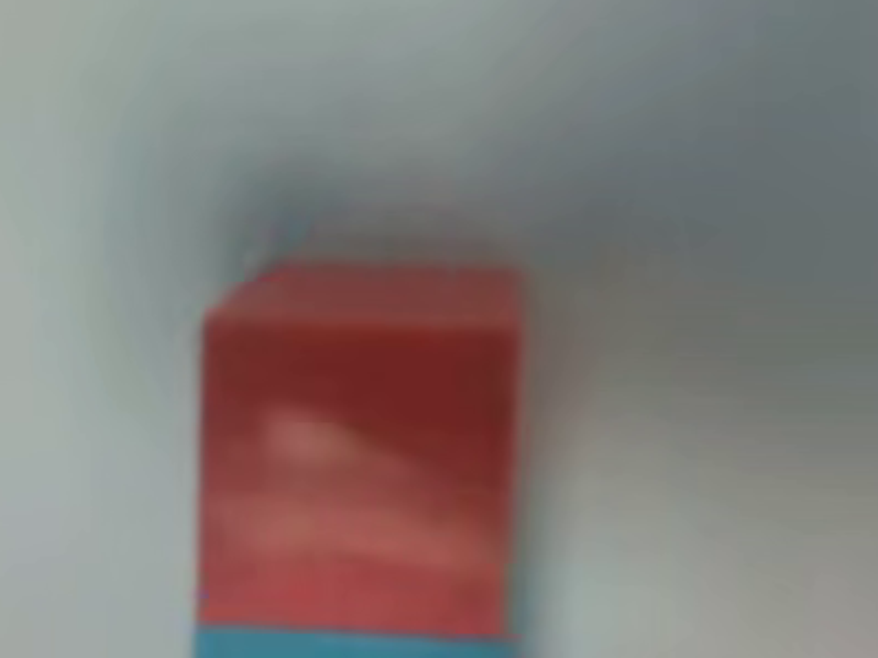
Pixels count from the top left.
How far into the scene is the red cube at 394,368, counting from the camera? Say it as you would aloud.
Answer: sixteen centimetres
